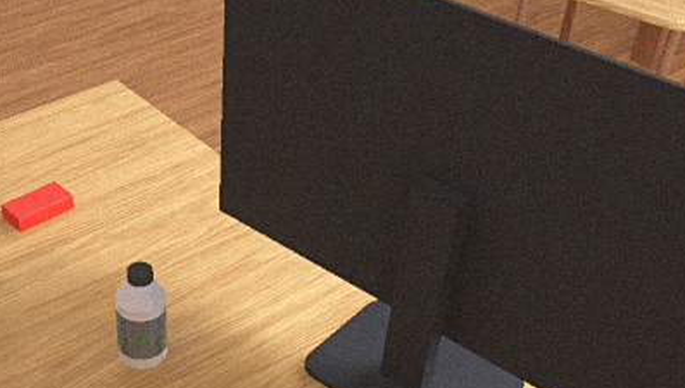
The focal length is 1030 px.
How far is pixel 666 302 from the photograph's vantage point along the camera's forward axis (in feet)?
3.185

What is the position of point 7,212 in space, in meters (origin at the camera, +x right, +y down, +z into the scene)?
(-0.459, 0.025, 1.378)

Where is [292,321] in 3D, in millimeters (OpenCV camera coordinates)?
(-63, 160, 1288)

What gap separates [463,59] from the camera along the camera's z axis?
98.8 centimetres

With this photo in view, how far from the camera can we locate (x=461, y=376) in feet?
4.024

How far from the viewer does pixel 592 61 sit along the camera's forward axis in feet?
2.987

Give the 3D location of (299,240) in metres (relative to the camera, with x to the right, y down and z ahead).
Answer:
(-0.052, 0.056, 1.243)

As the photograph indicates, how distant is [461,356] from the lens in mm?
1255

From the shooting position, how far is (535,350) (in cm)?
109.2

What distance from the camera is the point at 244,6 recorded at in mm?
1129

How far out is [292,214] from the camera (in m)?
1.230

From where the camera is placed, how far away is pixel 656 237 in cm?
94.8
